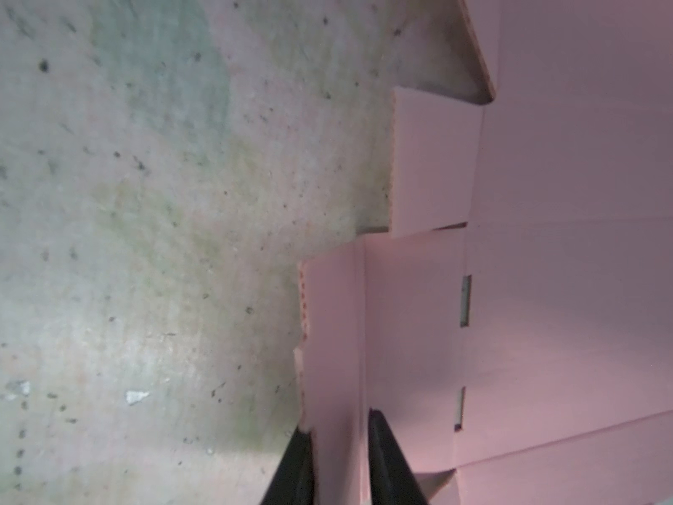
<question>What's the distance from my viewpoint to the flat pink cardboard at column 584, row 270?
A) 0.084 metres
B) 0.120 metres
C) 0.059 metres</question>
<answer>B</answer>
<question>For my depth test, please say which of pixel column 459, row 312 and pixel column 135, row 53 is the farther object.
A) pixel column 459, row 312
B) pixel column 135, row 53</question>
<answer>A</answer>
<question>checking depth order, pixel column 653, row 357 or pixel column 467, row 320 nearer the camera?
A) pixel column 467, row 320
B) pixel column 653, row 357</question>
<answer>A</answer>
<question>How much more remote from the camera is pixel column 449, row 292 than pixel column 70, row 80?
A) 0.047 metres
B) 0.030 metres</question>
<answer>B</answer>
